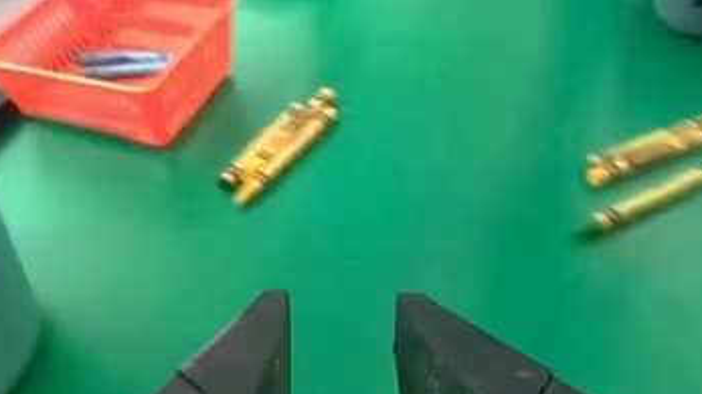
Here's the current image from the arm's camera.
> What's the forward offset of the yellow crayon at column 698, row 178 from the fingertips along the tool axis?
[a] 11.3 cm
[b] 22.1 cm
[b]
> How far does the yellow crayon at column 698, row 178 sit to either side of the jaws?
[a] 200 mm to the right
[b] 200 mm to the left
[a]
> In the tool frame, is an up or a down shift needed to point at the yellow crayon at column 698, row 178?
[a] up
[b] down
[b]
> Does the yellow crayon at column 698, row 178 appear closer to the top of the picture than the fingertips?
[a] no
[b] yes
[b]
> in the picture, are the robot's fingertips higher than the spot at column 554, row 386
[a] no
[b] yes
[b]
